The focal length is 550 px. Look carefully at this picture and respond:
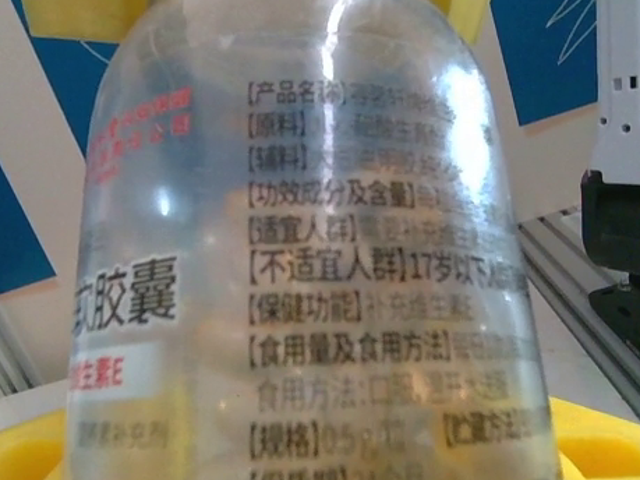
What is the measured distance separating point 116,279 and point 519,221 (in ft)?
2.373

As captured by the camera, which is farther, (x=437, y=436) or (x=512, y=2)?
(x=512, y=2)

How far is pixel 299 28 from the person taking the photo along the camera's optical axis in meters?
0.054

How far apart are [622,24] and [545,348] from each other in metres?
0.269

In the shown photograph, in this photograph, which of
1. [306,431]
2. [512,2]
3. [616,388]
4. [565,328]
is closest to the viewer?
[306,431]

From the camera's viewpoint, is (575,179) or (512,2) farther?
(575,179)

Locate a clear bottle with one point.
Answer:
(313, 233)

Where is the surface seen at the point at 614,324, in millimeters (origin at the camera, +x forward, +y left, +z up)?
(465, -247, -70)

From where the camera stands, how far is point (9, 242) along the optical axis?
0.747 metres

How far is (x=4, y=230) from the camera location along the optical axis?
742 mm

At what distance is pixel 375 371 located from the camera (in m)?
0.048

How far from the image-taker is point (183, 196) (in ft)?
0.172

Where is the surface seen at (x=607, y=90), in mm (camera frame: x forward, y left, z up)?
(362, -192, 100)

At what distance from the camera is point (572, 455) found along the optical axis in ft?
0.240

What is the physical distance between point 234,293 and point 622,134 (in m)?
0.381

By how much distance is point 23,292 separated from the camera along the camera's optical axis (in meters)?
0.772

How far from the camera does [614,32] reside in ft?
1.143
